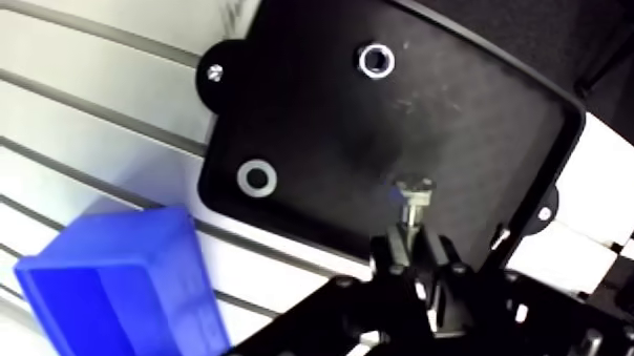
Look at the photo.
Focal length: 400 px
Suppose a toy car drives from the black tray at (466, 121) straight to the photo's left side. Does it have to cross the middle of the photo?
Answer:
Yes
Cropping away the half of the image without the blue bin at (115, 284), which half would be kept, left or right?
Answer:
Left
